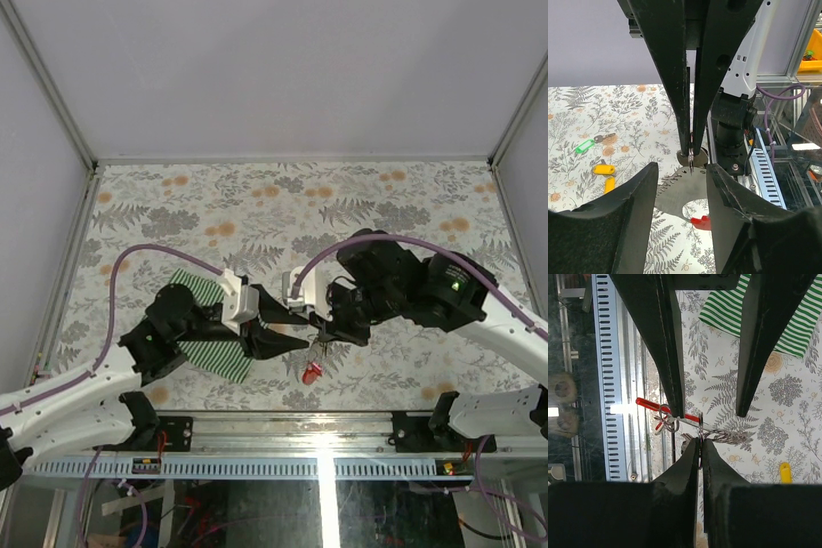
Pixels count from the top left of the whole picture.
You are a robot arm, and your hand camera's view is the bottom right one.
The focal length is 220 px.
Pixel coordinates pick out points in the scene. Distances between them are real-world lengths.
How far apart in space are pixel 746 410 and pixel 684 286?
0.272 ft

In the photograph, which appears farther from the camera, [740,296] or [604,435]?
[604,435]

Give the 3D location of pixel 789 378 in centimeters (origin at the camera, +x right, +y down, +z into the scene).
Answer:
(19.1, -6.0, 39.5)

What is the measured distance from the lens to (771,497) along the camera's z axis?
0.03 metres

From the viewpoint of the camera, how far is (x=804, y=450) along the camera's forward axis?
408 millimetres

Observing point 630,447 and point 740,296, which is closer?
point 740,296

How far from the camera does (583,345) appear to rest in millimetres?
416

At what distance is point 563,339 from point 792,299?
1.413 feet

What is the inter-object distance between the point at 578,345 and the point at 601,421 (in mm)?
144

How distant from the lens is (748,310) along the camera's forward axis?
0.340ft

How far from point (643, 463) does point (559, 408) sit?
0.611 feet

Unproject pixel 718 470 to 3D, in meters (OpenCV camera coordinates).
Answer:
(0.013, 0.024, 0.088)

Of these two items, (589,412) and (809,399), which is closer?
(809,399)

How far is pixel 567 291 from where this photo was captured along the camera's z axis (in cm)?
40.7

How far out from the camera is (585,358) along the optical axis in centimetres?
41.8

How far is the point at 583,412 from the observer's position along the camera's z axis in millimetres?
429

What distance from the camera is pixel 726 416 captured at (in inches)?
16.18
